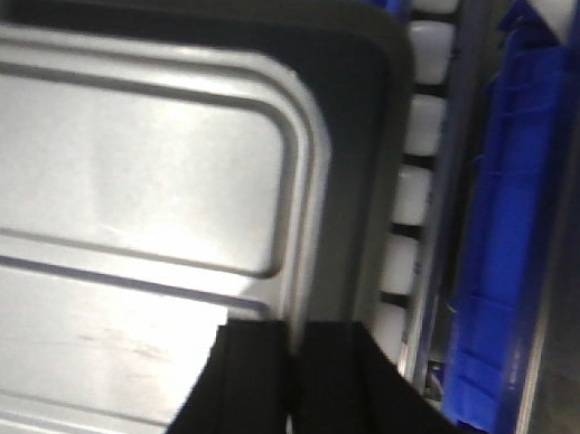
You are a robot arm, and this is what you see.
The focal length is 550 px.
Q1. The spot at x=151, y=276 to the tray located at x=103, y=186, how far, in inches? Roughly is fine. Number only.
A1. 1

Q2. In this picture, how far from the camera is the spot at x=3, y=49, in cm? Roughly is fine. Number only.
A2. 13

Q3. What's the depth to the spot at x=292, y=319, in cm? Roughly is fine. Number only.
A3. 12

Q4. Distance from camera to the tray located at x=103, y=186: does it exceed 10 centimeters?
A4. yep

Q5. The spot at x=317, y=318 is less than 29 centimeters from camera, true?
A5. yep

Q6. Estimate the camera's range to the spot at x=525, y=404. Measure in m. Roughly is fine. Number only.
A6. 0.25

